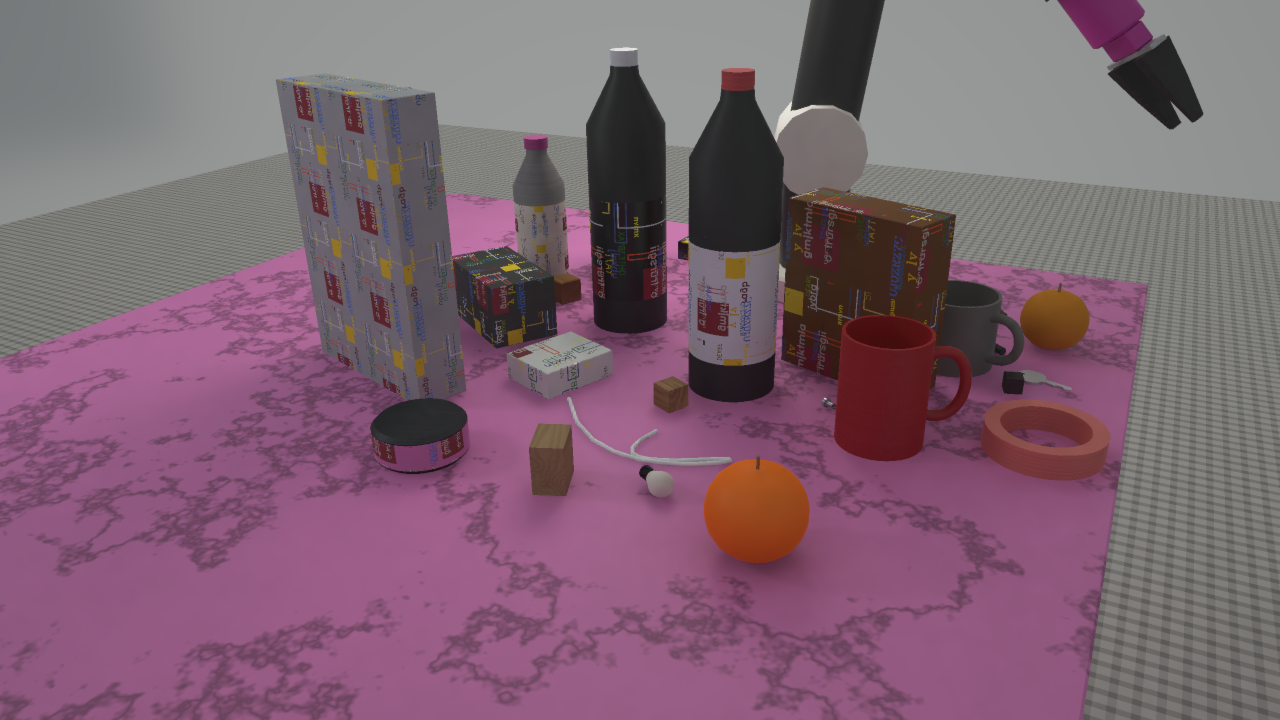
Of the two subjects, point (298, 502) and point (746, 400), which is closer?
point (298, 502)

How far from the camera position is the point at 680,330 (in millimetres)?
1102

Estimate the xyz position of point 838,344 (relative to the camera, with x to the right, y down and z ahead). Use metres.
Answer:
(0.201, -0.016, 0.957)

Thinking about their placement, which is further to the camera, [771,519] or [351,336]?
[351,336]

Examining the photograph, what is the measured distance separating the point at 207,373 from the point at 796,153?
0.70 metres

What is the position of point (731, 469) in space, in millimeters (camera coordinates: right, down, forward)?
(67, 80, 688)

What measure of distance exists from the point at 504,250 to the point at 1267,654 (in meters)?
1.61

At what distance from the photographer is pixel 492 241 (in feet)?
4.71

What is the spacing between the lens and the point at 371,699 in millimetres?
579

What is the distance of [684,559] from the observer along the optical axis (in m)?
0.70

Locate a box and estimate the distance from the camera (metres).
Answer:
(505, 296), 1.046 metres

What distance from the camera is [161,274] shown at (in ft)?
12.67

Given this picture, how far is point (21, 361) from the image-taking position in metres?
1.06

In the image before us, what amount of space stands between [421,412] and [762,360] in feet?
1.08

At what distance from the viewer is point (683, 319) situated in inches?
44.62

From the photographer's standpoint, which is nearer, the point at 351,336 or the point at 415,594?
the point at 415,594

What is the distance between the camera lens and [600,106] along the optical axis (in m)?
1.01

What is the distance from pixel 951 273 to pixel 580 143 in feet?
16.59
